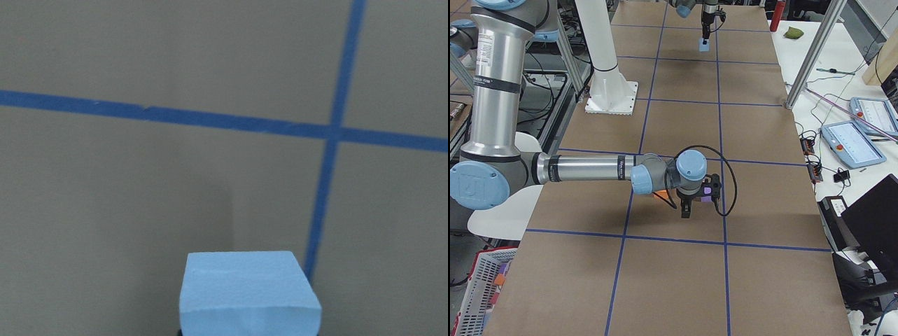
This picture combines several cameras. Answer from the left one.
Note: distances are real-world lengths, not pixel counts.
[request] Say how far the spot at (x=32, y=173) is from the spot at (x=107, y=12).
[reply] 11.6 cm
[request] From where this photo was taken, how far away is the spot at (x=262, y=21)?
[reply] 21.5 cm
[request] What's the depth to the spot at (x=87, y=200)?
[reply] 22.1 cm
[request] I'm checking: the spot at (x=317, y=255) further than 50 cm from the camera? Reply YES or NO.
[reply] NO
[request] Determine whether the spot at (x=107, y=12) is located at a distance greater than 50 cm from the camera. Reply YES or NO.
[reply] NO
[request] please estimate depth for the spot at (x=21, y=19)
[reply] 20.4 cm
